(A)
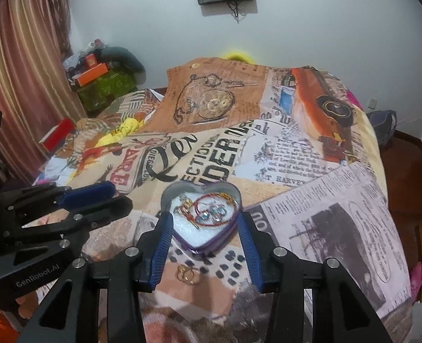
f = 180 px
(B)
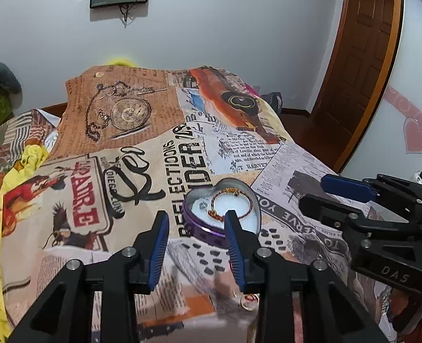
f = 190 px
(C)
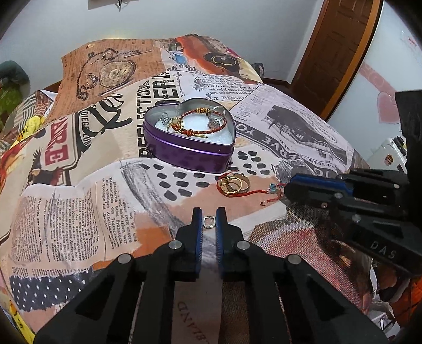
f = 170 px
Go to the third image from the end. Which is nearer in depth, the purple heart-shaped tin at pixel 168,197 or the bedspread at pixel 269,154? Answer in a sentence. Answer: The closer one is the purple heart-shaped tin.
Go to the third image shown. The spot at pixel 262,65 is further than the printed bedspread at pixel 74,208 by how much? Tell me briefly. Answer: by 1.267m
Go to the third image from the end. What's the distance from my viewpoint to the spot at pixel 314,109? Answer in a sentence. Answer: I'd say 0.529m.
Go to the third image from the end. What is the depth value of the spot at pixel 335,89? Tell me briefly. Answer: Approximately 0.530m.
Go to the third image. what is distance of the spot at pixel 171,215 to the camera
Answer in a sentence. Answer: Its depth is about 0.126m.
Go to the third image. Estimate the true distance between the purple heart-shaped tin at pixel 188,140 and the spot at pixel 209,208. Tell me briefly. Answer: 0.060m
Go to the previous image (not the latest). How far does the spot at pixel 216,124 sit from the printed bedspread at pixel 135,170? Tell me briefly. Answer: Around 0.274m.
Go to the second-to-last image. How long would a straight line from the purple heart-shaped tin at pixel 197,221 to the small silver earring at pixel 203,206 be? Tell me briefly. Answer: 0.030m
